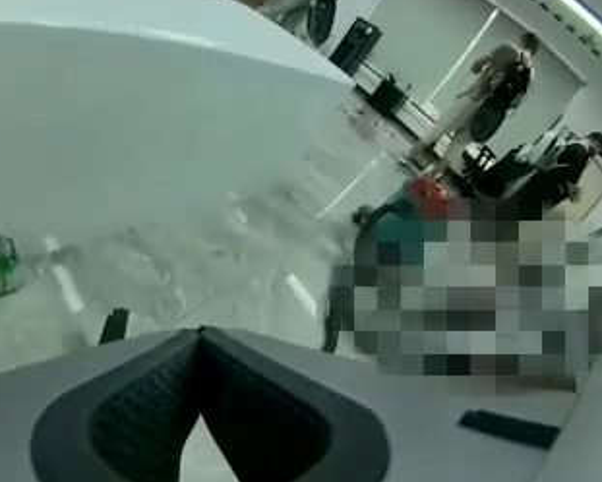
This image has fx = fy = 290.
The distance from the camera to the spot at (188, 186) comes out to 80.3 centimeters.
Between the spot at (345, 237) and the large white bathtub at (68, 105), the one lying at greater depth is the spot at (345, 237).
The spot at (254, 95) appears at a camera distance of 67.6 centimeters.
